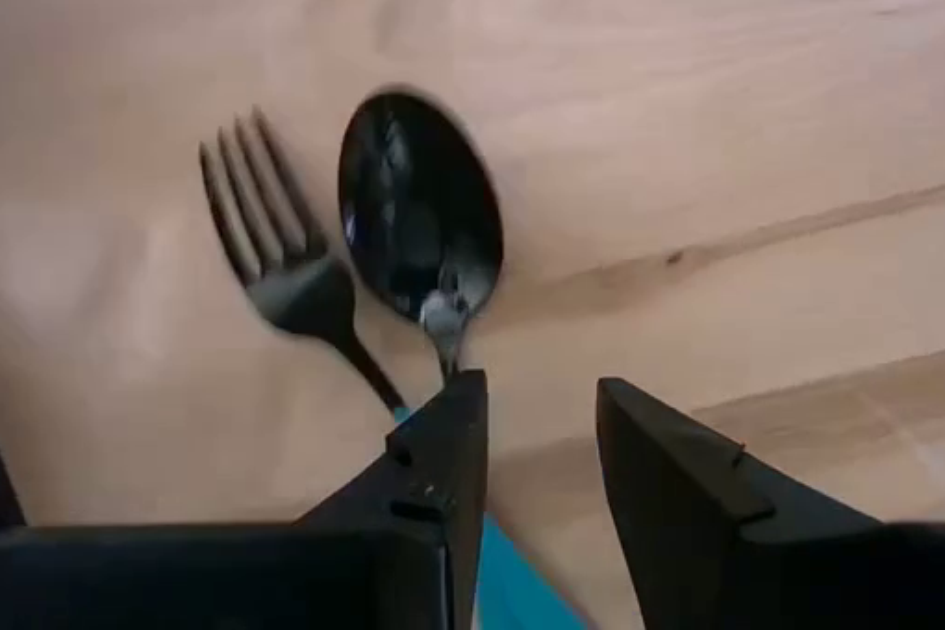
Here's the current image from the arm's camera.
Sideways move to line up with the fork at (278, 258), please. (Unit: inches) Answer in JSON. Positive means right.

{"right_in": -2.4}

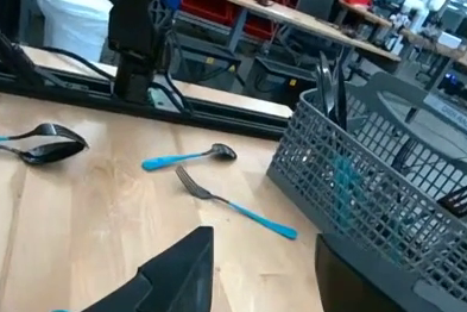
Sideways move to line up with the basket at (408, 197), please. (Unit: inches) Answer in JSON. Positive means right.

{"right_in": 7.1}

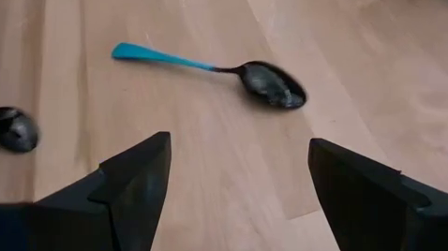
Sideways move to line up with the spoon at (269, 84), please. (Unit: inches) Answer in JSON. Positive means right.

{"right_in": 1.5}

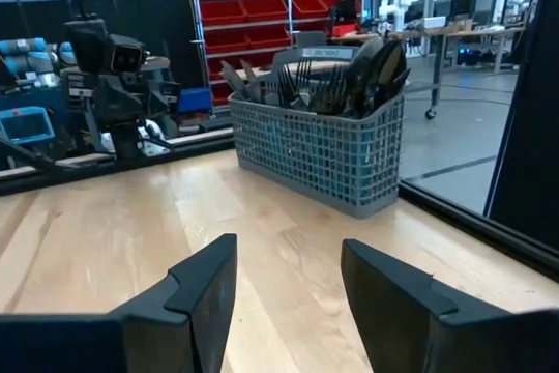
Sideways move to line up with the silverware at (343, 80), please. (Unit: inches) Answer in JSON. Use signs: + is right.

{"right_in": 3.4}

